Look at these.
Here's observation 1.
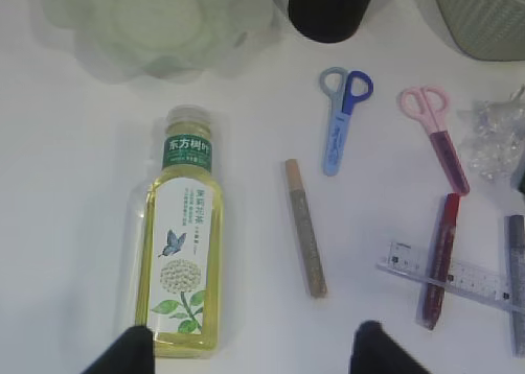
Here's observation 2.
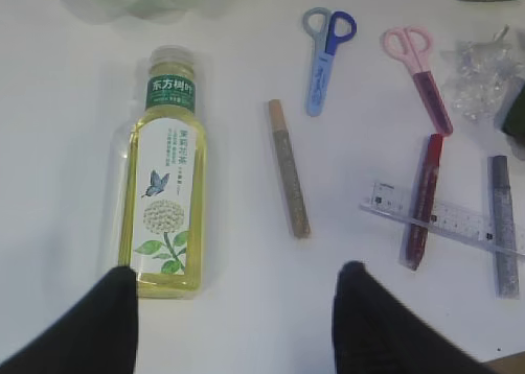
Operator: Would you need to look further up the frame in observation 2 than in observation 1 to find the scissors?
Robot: yes
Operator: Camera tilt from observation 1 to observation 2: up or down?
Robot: down
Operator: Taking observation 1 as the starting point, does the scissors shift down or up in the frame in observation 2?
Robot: up
